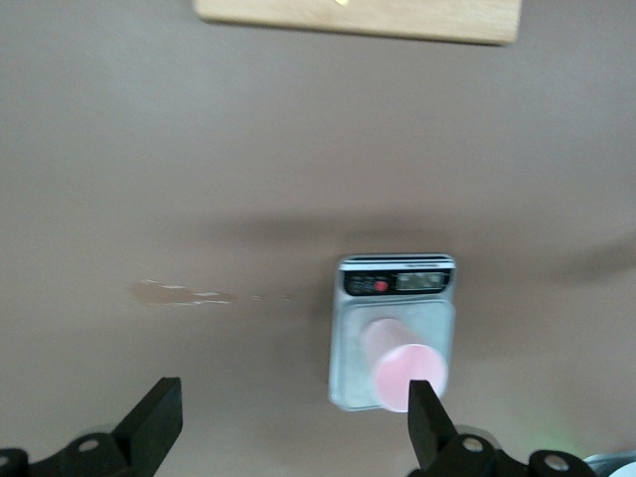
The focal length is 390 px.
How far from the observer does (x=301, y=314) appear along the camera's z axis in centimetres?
46.9

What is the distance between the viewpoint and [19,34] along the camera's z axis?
344 mm

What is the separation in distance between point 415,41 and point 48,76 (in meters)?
0.363

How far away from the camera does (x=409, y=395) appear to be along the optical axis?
0.470 ft

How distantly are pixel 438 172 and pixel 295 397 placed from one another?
0.334m

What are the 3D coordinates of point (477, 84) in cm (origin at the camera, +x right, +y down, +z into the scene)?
(17.6, -17.8, 43.0)

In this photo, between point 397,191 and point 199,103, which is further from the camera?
point 397,191

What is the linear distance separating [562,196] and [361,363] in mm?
333

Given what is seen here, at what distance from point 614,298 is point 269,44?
0.576m

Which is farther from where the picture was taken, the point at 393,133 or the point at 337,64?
the point at 393,133

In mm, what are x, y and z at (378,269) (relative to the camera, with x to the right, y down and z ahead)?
(66, 31, 449)

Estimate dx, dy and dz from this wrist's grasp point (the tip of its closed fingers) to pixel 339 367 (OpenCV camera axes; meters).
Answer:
(0.033, 0.090, 0.307)

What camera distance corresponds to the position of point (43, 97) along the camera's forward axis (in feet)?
1.181

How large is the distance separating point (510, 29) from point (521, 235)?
0.241m

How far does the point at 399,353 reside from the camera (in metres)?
0.393

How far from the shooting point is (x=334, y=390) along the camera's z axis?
0.484 meters

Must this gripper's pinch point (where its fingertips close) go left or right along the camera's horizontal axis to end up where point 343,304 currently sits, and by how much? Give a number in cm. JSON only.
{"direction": "right", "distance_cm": 3.6}

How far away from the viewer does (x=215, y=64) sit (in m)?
0.378

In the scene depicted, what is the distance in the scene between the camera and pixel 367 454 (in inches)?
21.46

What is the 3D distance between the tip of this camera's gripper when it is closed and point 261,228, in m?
0.284

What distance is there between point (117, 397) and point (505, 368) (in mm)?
514

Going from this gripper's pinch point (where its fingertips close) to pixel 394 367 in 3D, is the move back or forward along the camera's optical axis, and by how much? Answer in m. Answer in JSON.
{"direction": "forward", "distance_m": 0.229}

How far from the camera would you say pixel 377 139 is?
16.84 inches

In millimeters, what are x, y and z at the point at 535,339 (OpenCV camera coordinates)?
(305, 138, 544)

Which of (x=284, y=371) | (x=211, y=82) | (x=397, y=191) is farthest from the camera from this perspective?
(x=284, y=371)

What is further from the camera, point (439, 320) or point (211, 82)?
point (439, 320)

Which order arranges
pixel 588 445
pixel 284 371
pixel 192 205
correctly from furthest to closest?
pixel 588 445 > pixel 284 371 > pixel 192 205
